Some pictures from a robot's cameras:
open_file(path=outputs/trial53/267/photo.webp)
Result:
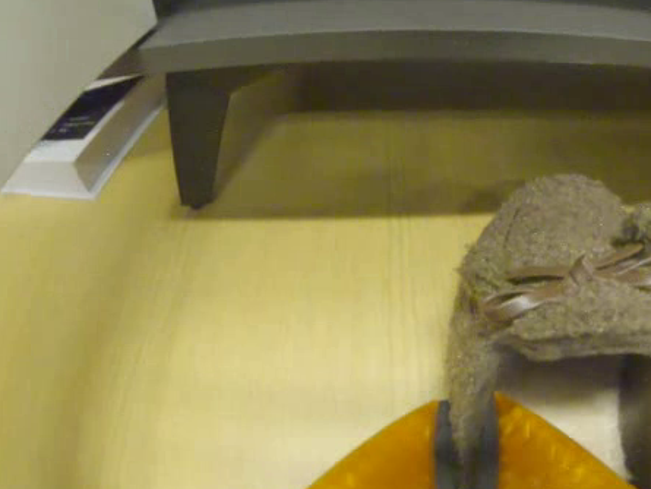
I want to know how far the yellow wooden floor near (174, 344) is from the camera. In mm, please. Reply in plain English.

The estimated depth of the yellow wooden floor near (174, 344) from the camera is 195mm.

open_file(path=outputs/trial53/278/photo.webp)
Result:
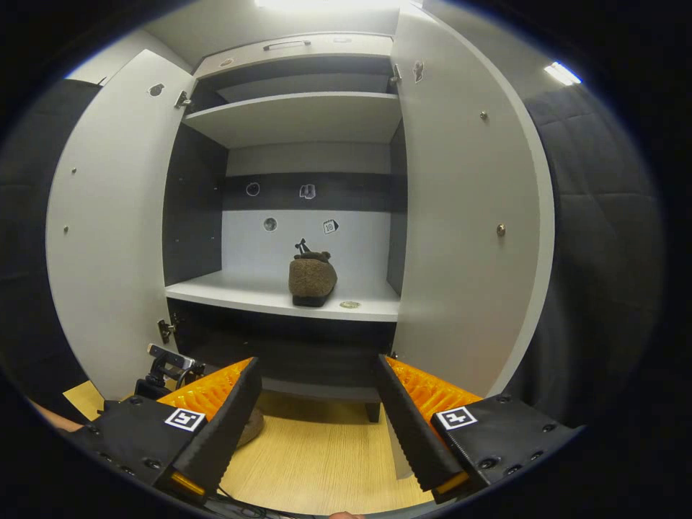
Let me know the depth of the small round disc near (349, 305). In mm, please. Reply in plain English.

The range from the camera to the small round disc near (349, 305) is 416mm.

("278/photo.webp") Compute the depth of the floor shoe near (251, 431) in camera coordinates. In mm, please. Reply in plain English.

Looking through the camera, the floor shoe near (251, 431) is about 292mm away.

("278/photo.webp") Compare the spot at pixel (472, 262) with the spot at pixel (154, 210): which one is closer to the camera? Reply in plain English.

Between the spot at pixel (472, 262) and the spot at pixel (154, 210), the lens is nearest to the spot at pixel (472, 262).

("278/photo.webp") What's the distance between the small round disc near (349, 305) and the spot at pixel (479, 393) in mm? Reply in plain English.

distance from the small round disc near (349, 305) to the spot at pixel (479, 393) is roughly 318mm

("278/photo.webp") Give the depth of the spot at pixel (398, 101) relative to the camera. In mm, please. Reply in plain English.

The spot at pixel (398, 101) lies at roughly 353mm from the camera.

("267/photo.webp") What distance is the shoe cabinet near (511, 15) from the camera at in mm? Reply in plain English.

The scene depth at the shoe cabinet near (511, 15) is 134mm.

